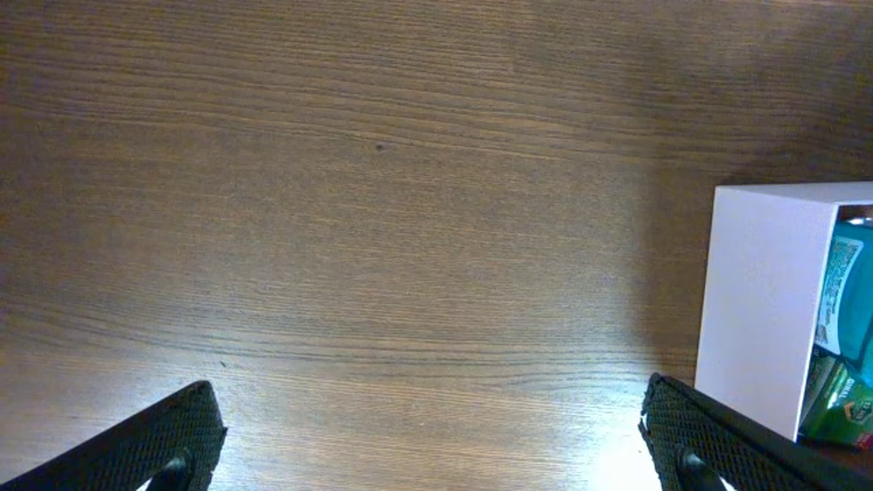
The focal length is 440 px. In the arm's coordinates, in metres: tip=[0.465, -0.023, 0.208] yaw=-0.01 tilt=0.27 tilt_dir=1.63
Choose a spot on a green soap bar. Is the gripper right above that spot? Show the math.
Green soap bar: at (838, 397)
Spot straight below the gripper: (442, 236)
Gap right in the picture ≈ 0.268 m
Gap up in the picture ≈ -0.100 m
Picture right, in the arm's axes = (cos(yaw), sin(yaw)) = (cos(-0.01), sin(-0.01)) = (1.000, -0.010)
Picture up, in the arm's axes = (-sin(yaw), cos(yaw)) = (0.010, 1.000)
Move = gap right * picture right + gap up * picture up = 0.268 * (1.000, -0.010) + (-0.100) * (0.010, 1.000) = (0.267, -0.103) m
New position = tip + move = (0.465, -0.023) + (0.267, -0.103) = (0.732, -0.126) m
Length of the move = sqrt(0.267^2 + (-0.103)^2) = 0.286 m
Lined up (within 0.02 m)? 0.286 >= 0.02, so no
